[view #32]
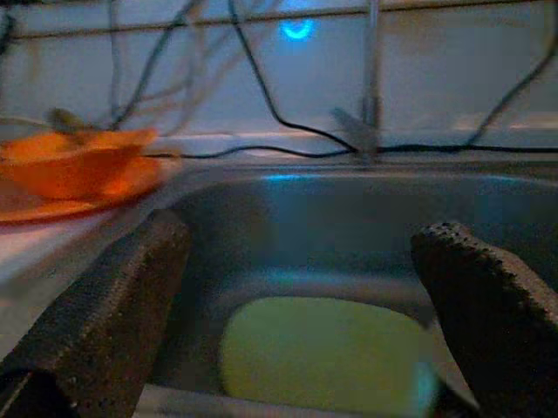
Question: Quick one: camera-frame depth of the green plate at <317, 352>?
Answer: Its depth is about 37.0cm.

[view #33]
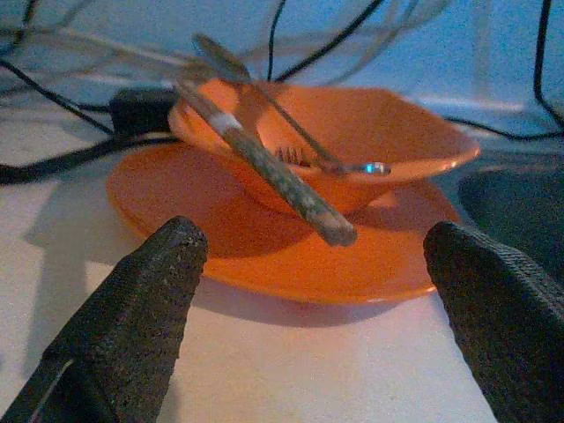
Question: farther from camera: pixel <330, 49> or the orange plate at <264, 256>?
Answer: Pixel <330, 49> is the farther one.

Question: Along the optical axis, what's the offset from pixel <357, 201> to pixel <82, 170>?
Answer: About 5.6cm further away.

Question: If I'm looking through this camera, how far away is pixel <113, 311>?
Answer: Its depth is about 6.3cm.

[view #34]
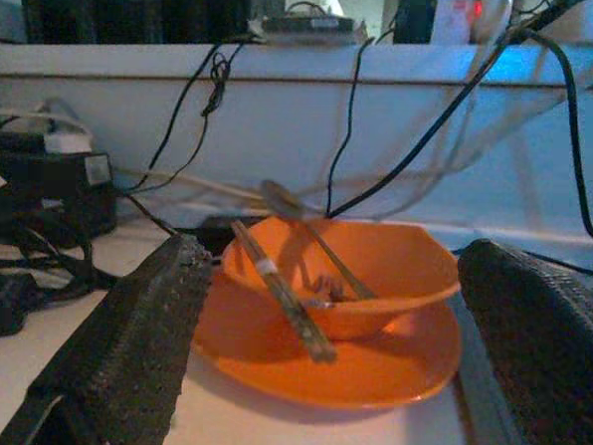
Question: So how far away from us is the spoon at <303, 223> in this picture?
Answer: 40.1cm.

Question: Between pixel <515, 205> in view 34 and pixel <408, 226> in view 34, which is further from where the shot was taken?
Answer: It's pixel <515, 205> in view 34.

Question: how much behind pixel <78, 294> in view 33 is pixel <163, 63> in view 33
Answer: 19.1cm farther.

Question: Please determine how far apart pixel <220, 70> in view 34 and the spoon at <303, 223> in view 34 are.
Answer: It comes to 19.8cm.

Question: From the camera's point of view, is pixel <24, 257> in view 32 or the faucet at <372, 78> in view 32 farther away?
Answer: My answer is the faucet at <372, 78> in view 32.

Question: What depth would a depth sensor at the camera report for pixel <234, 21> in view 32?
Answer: 47.1cm.

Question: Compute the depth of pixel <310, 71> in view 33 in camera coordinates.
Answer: Somewhere near 37.7cm.

